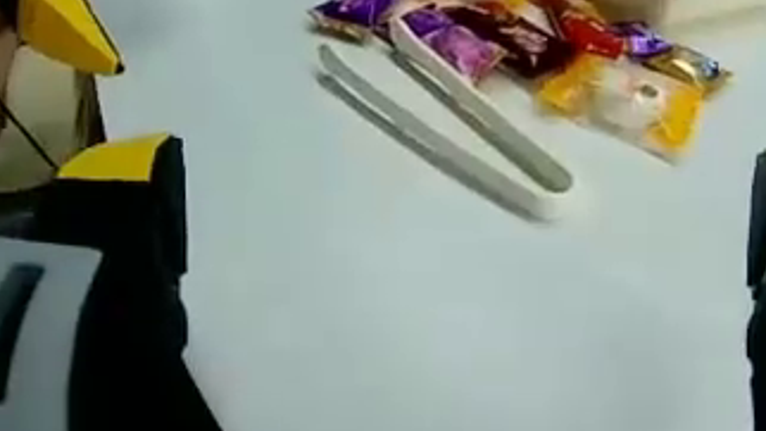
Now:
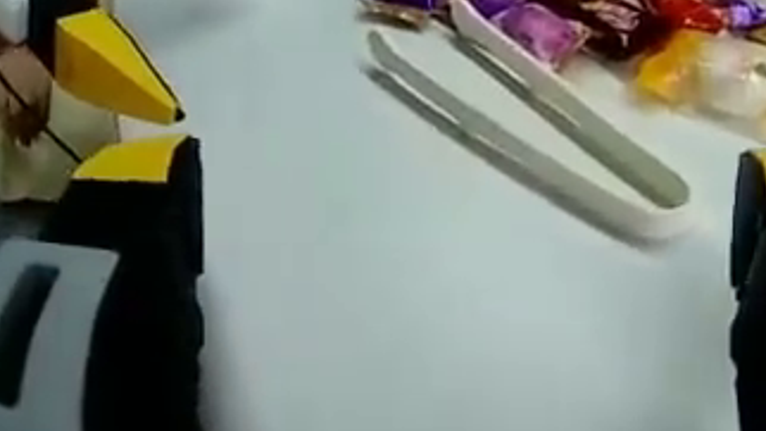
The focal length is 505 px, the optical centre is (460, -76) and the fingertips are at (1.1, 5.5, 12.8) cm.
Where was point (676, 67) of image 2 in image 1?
[575, 85]
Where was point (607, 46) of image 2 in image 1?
[519, 65]
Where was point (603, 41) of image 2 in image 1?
[515, 61]
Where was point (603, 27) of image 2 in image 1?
[516, 49]
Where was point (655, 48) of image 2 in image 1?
[559, 69]
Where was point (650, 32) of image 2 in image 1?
[557, 55]
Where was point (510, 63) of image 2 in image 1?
[437, 75]
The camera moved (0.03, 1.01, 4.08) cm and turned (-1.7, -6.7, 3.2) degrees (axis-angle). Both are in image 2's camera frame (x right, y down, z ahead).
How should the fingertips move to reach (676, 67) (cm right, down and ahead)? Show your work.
Same point in image 1: (575, 85)
Lens distortion: too large to triangulate
Depth ~ 17.1 cm
Right of the camera ~ 8.1 cm
Down from the camera ~ 5.3 cm
Offset = (right, down, depth) - fingertips = (8.1, 5.3, 17.1) - (1.1, 5.5, 12.8) = (7.0, -0.2, 4.3) cm
Would closing now pinch that exact spot? no
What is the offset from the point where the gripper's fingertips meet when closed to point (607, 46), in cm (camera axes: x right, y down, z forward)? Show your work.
Same point in image 1: (519, 65)
Lens distortion: too large to triangulate
Depth ~ 20.1 cm
Right of the camera ~ 6.2 cm
Down from the camera ~ 5.1 cm
Offset = (right, down, depth) - fingertips = (6.2, 5.1, 20.1) - (1.1, 5.5, 12.8) = (5.1, -0.4, 7.3) cm
Would closing now pinch that exact spot? no
